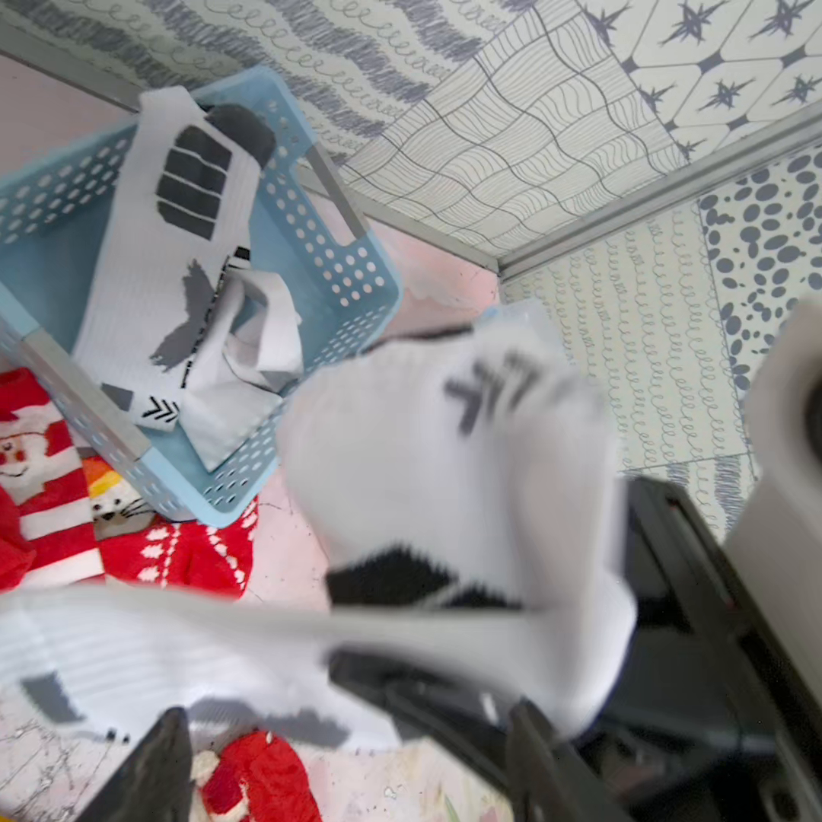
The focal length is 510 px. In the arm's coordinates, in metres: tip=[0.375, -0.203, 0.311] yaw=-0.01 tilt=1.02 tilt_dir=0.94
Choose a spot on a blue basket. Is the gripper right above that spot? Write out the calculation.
Blue basket: at (18, 236)
Spot straight below the gripper: (191, 697)
Gap right in the picture ~ -0.039 m
Gap up in the picture ~ 0.230 m
Picture right, in the arm's axes = (cos(yaw), sin(yaw)) = (cos(-0.01), sin(-0.01)) = (1.000, -0.010)
Picture up, in the arm's axes = (-sin(yaw), cos(yaw)) = (0.010, 1.000)
Move = gap right * picture right + gap up * picture up = -0.039 * (1.000, -0.010) + 0.230 * (0.010, 1.000) = (-0.037, 0.230) m
Goal = tip + move = (0.375, -0.203) + (-0.037, 0.230) = (0.338, 0.027) m
Distance to move = sqrt((-0.037)**2 + 0.230**2) = 0.233 m
Lined up (within 0.02 m)? 0.233 >= 0.02, so no
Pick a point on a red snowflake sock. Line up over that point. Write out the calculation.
Red snowflake sock: at (262, 807)
Spot straight below the gripper: (191, 697)
Gap right in the picture ~ 0.175 m
Gap up in the picture ~ -0.107 m
Picture right, in the arm's axes = (cos(yaw), sin(yaw)) = (cos(-0.01), sin(-0.01)) = (1.000, -0.010)
Picture up, in the arm's axes = (-sin(yaw), cos(yaw)) = (0.010, 1.000)
Move = gap right * picture right + gap up * picture up = 0.175 * (1.000, -0.010) + (-0.107) * (0.010, 1.000) = (0.174, -0.109) m
Goal = tip + move = (0.375, -0.203) + (0.174, -0.109) = (0.549, -0.312) m
Distance to move = sqrt(0.174**2 + (-0.109)**2) = 0.205 m
Lined up already (within 0.02 m)? 0.205 >= 0.02, so no
